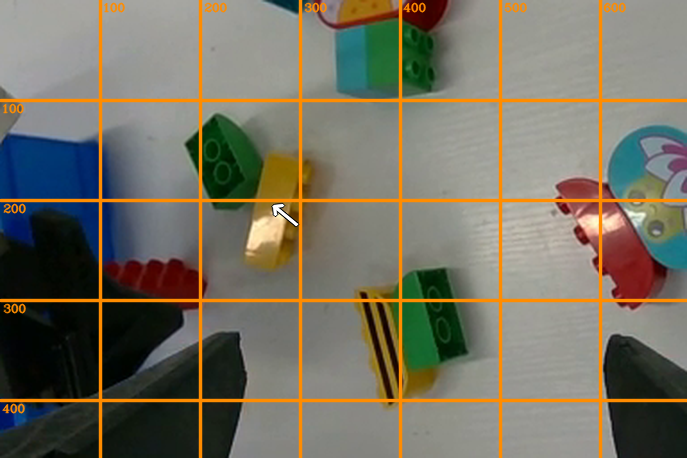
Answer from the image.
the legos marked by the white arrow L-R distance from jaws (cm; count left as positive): +9.0
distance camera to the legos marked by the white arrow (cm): 38.3
